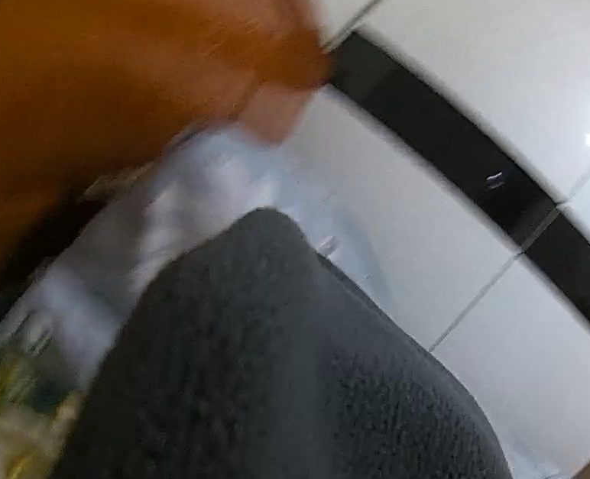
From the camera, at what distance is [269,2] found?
0.678 meters

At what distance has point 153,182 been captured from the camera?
461mm

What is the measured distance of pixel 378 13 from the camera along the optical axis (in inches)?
66.36

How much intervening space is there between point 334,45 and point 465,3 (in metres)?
0.545

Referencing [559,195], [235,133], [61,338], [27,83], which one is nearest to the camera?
[27,83]

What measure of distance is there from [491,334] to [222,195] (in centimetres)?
156.4

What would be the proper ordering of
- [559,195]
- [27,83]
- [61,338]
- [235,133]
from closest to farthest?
[27,83], [61,338], [235,133], [559,195]

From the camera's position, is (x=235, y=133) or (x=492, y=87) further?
(x=492, y=87)

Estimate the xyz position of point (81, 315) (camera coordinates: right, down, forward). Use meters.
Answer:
(-0.206, 0.059, 0.415)

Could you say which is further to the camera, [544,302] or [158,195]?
[544,302]

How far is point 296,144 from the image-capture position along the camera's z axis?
1.749m

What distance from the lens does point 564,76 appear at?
1.610 meters

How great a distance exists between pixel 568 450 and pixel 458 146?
1438 millimetres

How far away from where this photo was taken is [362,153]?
172.8 cm

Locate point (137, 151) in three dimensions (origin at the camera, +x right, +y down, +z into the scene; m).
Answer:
(-0.210, -0.128, 0.605)

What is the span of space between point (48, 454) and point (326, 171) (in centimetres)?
152.1

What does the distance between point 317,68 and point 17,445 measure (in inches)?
48.75

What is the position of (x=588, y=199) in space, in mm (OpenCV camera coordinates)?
(1149, -236, 1635)

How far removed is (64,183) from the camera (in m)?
0.490

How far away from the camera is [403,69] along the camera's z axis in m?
1.691

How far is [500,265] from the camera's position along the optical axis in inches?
67.02

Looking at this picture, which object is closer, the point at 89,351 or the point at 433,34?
the point at 89,351

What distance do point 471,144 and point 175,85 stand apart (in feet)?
4.531
